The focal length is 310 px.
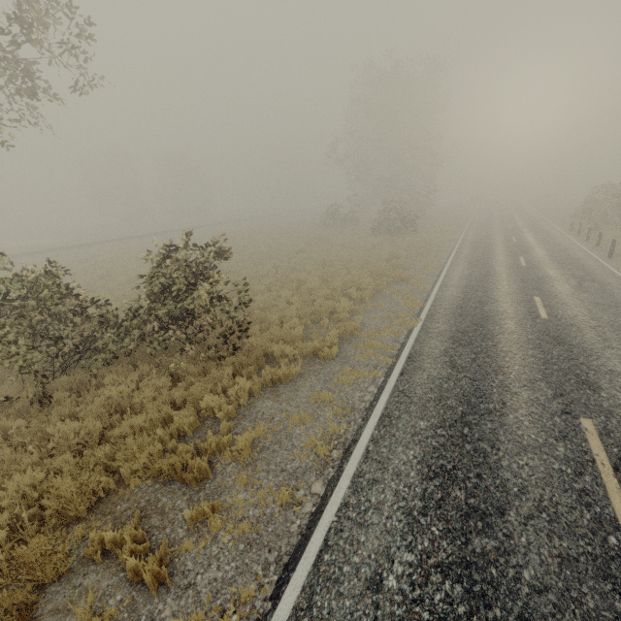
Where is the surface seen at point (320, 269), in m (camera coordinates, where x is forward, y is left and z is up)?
(19.23, -0.63, 2.55)

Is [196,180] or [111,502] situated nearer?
[111,502]

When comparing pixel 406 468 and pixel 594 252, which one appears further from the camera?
pixel 594 252

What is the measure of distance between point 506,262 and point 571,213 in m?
19.7

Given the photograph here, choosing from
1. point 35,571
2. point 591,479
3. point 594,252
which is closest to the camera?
point 35,571

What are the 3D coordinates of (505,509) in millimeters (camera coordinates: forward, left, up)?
(4352, -2727, -2795)

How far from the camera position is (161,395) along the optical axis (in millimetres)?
7773

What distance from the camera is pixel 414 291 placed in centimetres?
1413

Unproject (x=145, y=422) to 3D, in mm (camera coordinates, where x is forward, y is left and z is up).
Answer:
(6652, 3544, -2401)

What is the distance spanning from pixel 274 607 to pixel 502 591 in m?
2.60

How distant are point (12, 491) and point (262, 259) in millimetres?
18660

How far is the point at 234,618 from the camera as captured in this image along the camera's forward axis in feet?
11.9

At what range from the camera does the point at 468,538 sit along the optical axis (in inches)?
160

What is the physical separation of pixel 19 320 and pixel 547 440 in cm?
1158

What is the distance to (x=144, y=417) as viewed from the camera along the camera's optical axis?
6.59 m

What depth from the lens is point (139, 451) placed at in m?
6.02

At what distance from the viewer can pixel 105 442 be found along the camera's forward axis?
6734 mm

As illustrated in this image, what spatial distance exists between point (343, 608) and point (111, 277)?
70.2 ft

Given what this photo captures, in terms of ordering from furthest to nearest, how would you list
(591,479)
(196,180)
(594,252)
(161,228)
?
(196,180) > (161,228) > (594,252) > (591,479)

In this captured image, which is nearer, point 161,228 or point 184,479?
point 184,479

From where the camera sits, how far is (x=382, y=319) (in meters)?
11.5

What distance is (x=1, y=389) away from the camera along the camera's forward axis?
8.84m
